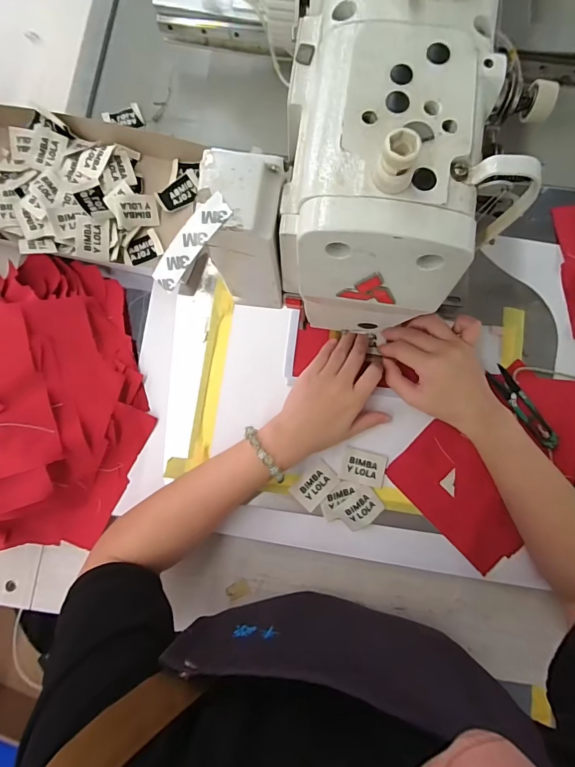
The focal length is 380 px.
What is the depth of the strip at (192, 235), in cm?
20.9
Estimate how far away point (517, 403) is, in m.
0.422
